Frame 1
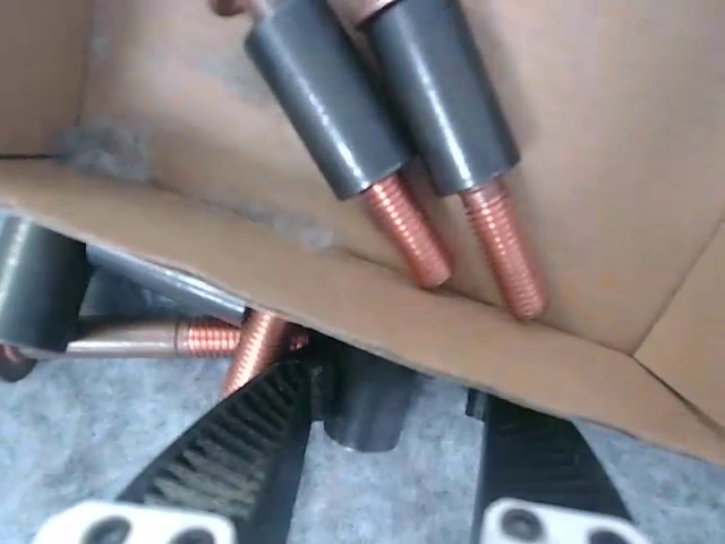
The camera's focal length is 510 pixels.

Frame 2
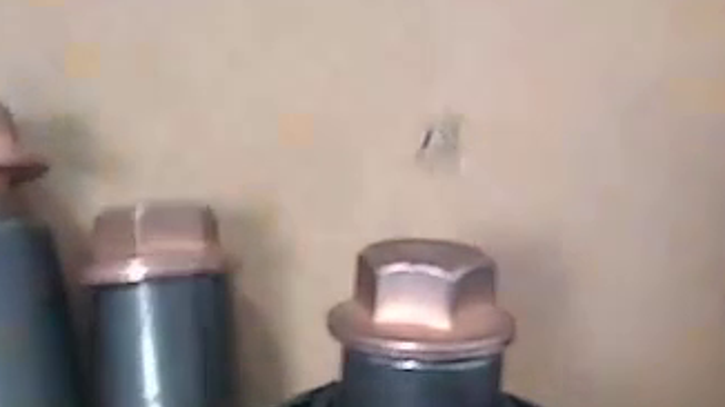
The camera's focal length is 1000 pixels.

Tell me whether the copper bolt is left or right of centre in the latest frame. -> Left.
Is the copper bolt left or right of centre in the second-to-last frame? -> Right.
